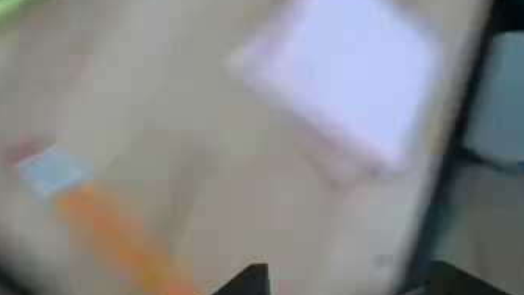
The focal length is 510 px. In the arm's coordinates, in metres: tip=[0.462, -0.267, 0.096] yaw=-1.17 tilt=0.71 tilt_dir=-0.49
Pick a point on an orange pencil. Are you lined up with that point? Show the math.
Orange pencil: at (127, 256)
Going straight down, the gripper lands at: (195, 260)
Gap right in the image: about -0.023 m
Gap up in the image: about 0.001 m
Image right, in the arm's axes = (cos(yaw), sin(yaw)) = (cos(-1.17), sin(-1.17)) = (0.390, -0.921)
Image up, in the arm's axes = (-sin(yaw), cos(yaw)) = (0.921, 0.390)
Move = gap right * image right + gap up * image up = -0.023 * (0.390, -0.921) + 0.001 * (0.921, 0.390) = (-0.008, 0.022) m
New position = tip + move = (0.462, -0.267) + (-0.008, 0.022) = (0.454, -0.245) m
Length of the move = sqrt((-0.008)^2 + 0.022^2) = 0.023 m
Lined up (within 0.02 m)? 0.023 >= 0.02, so no
